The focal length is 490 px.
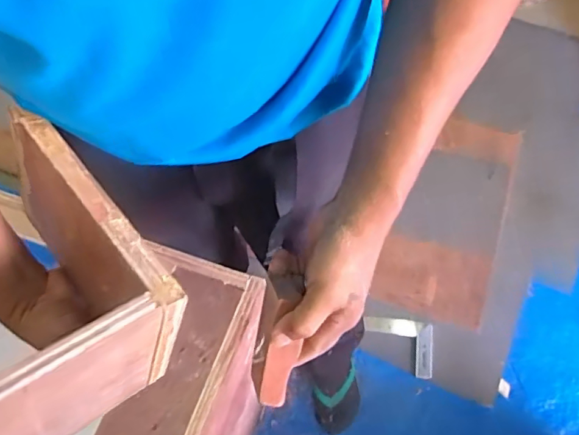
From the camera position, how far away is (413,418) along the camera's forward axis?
1.118 m

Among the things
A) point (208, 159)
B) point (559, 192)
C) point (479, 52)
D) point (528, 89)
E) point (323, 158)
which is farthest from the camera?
point (528, 89)

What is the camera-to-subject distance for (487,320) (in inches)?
47.14

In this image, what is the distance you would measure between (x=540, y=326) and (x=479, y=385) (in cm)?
28.0

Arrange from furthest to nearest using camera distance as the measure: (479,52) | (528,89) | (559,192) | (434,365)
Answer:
(528,89)
(559,192)
(434,365)
(479,52)

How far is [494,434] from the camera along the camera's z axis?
1090 millimetres

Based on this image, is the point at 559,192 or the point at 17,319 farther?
the point at 559,192

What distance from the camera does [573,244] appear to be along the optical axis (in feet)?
4.426

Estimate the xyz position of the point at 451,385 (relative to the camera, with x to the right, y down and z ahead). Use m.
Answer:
(0.382, 0.398, 1.138)

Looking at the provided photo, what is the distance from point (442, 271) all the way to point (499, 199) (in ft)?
0.850

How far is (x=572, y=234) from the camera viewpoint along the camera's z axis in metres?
1.368

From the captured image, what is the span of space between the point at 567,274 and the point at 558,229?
0.147 metres

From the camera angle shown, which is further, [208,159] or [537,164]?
[537,164]

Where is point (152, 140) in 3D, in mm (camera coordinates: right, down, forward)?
(-104, -58, 371)

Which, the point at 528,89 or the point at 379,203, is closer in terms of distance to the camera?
the point at 379,203

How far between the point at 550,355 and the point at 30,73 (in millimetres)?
1284

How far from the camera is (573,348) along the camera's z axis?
1.199m

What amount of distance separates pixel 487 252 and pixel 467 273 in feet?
0.260

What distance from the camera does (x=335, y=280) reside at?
0.371m

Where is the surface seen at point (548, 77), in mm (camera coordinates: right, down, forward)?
(873, -470, 1688)

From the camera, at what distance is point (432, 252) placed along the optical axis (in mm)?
1289

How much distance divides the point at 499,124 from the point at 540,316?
2.369 ft

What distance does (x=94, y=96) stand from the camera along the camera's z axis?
0.292 m
